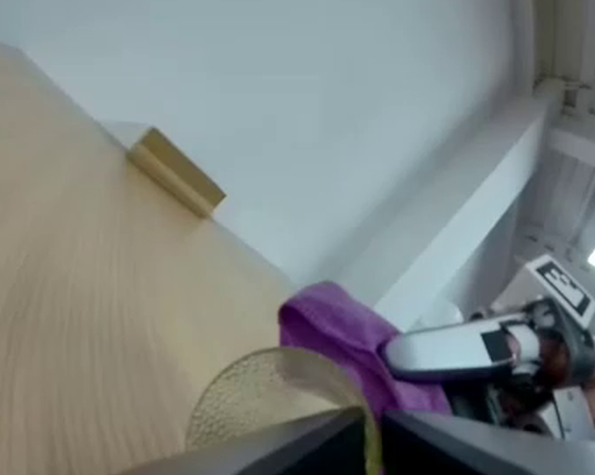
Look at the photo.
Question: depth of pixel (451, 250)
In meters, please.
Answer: 1.190 meters.

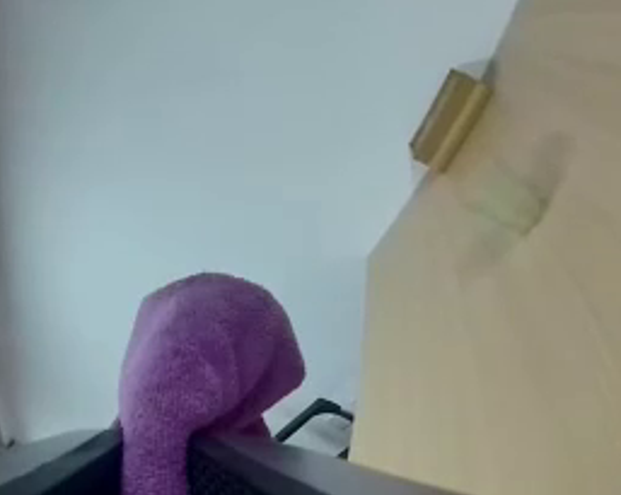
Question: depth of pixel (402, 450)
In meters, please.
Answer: 0.509 meters.

